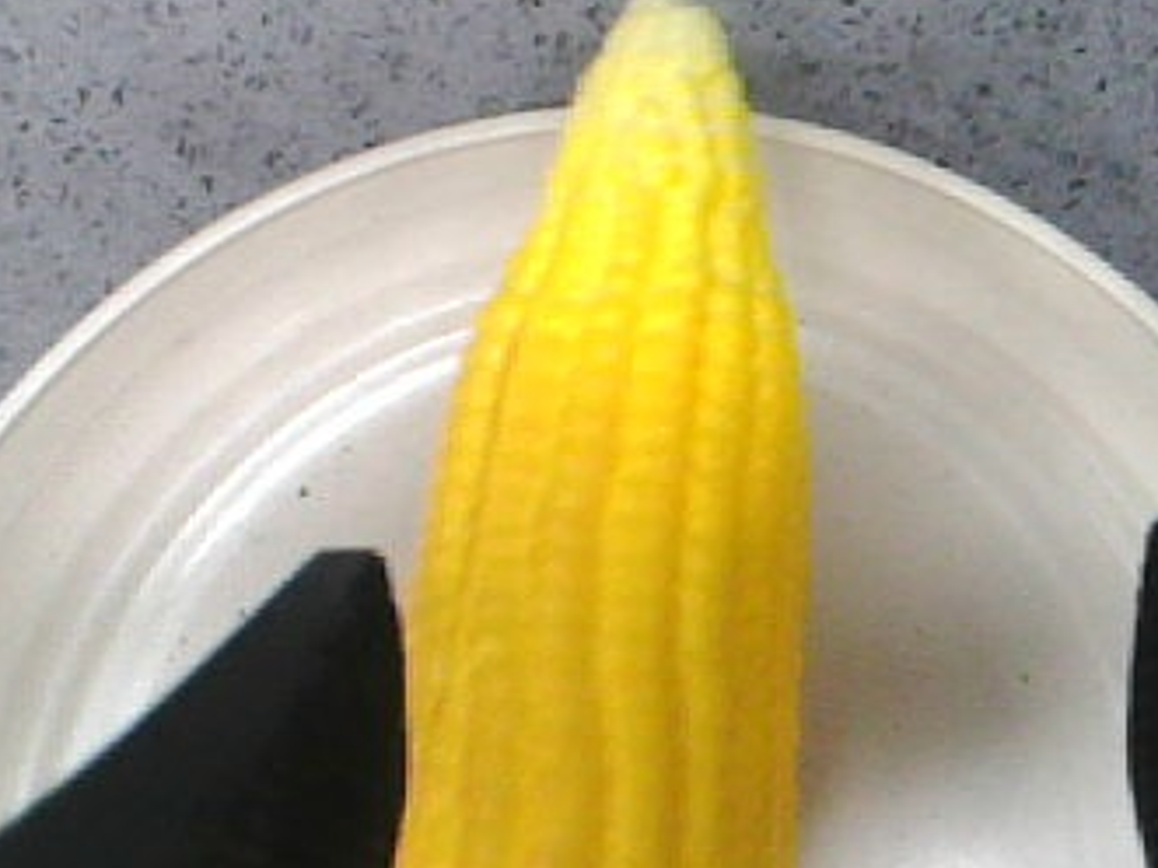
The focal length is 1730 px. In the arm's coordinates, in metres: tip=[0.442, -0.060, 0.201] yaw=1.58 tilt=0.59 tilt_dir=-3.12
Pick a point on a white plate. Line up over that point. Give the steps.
White plate: pixel (232, 425)
Where the gripper would land: (754, 627)
Error right in the picture ~ -0.069 m
Error up in the picture ~ 0.025 m
Picture right, in the arm's axes = (cos(yaw), sin(yaw)) = (cos(1.58), sin(1.58)) = (-0.009, 1.000)
Picture up, in the arm's axes = (-sin(yaw), cos(yaw)) = (-1.000, -0.009)
Move = error right * picture right + error up * picture up = -0.069 * (-0.009, 1.000) + 0.025 * (-1.000, -0.009) = (-0.024, -0.069) m
Goal = tip + move = (0.442, -0.060) + (-0.024, -0.069) = (0.418, -0.129) m
Distance to move = sqrt((-0.024)**2 + (-0.069)**2) = 0.073 m
Lined up to begin with (within 0.02 m)? 0.073 >= 0.02, so no
